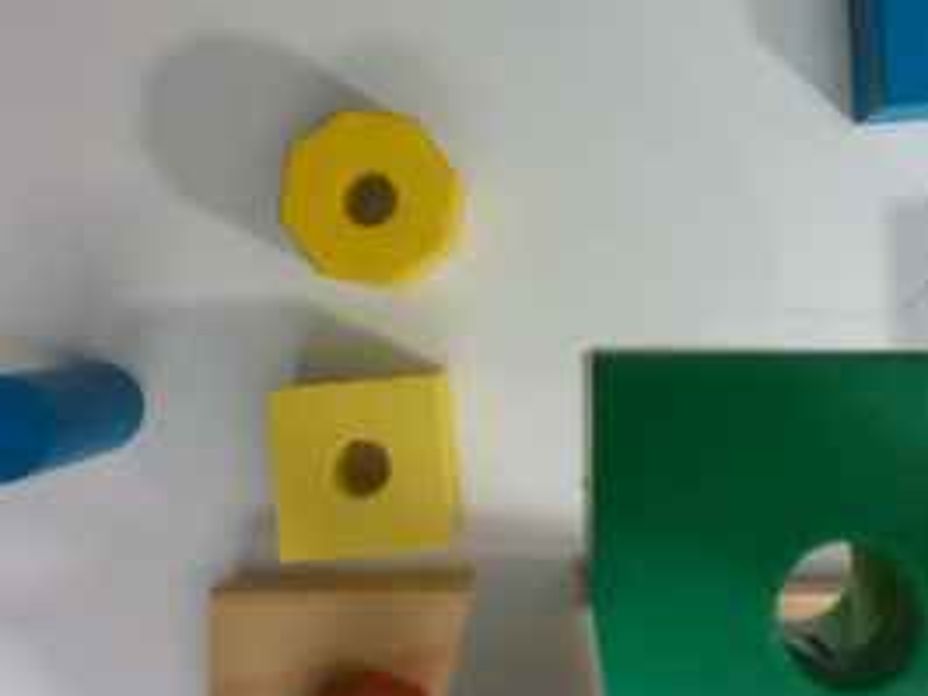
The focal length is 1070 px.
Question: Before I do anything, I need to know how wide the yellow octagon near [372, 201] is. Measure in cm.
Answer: 5.1 centimeters

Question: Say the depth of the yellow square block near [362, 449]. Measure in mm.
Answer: 335 millimeters

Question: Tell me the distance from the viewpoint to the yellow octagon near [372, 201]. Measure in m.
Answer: 0.335 meters

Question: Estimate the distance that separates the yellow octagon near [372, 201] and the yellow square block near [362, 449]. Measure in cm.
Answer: 7.8 centimeters

